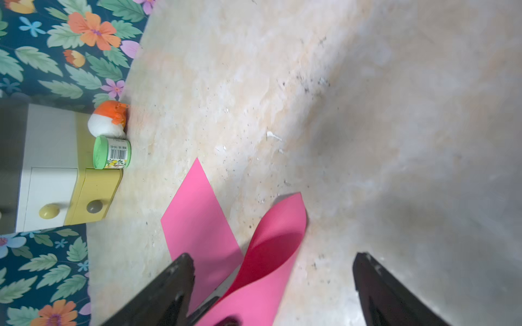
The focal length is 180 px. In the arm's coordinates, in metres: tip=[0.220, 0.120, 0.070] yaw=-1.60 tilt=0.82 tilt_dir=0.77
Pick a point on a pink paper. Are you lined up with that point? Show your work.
Pink paper: pixel (196, 229)
Spot straight below the gripper: (320, 232)
Gap right in the image ≈ -0.175 m
Gap up in the image ≈ -0.028 m
Image right, in the arm's axes = (cos(yaw), sin(yaw)) = (cos(-1.60), sin(-1.60)) = (-0.029, -1.000)
Image up, in the arm's axes = (-sin(yaw), cos(yaw)) = (1.000, -0.029)
Move = gap right · image right + gap up · image up = -0.175 · (-0.029, -1.000) + (-0.028) · (1.000, -0.029) = (-0.023, 0.176) m
Goal = tip + move = (0.220, 0.120) + (-0.023, 0.176) = (0.197, 0.296) m
Length of the move = √((-0.023)² + 0.176²) = 0.177 m
Lined up (within 0.02 m)? 0.177 ≥ 0.02, so no
